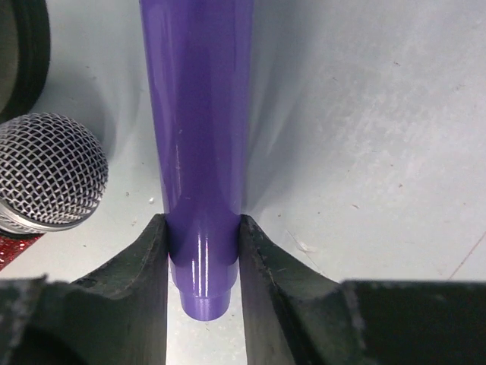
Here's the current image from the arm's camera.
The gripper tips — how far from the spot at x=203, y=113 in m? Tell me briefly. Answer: Estimated at 0.064 m.
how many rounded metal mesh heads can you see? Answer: there's one, over on the left side.
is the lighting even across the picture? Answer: not really, there are soft shadows on the pale surface and shiny highlights on some of the objects.
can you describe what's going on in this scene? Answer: a dark two-fingered gripper is reaching in from the bottom, with its fingers on either side of a long, shiny purple object. to the left there's a silver mesh ball with something red and sparkly below it, and a dark rounded object in the top corner. everything is over a pale, slightly marked surface.
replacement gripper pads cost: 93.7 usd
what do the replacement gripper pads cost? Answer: the replacement gripper pads cost 93.7 usd.
